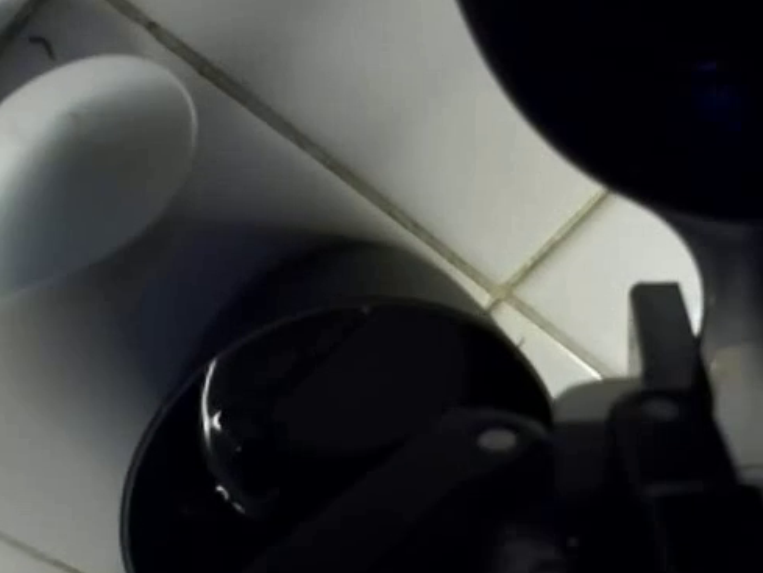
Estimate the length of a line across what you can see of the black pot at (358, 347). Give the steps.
Real span ≈ 7.4 cm
Edge pixels: (124, 498), (480, 309)
Span in the image = √((480 − 124)² + (498 − 309)²) = 403 px
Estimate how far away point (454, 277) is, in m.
0.241
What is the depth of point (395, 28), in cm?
21.5
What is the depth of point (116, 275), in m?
0.225
